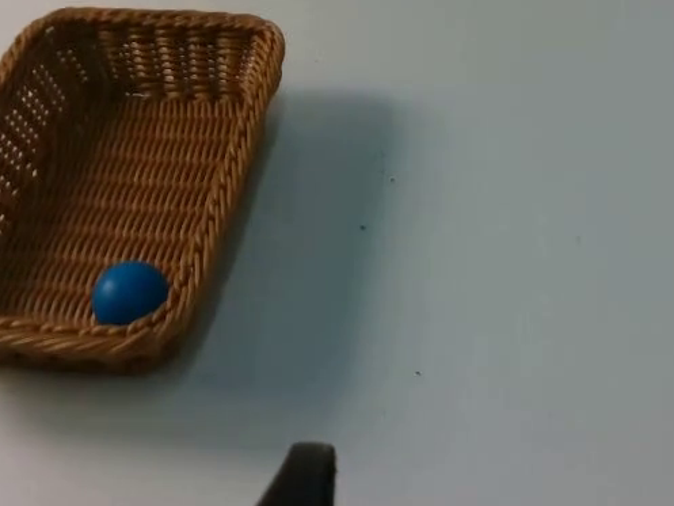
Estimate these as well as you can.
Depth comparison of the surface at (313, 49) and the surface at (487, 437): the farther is the surface at (313, 49).
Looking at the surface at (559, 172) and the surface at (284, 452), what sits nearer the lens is the surface at (284, 452).
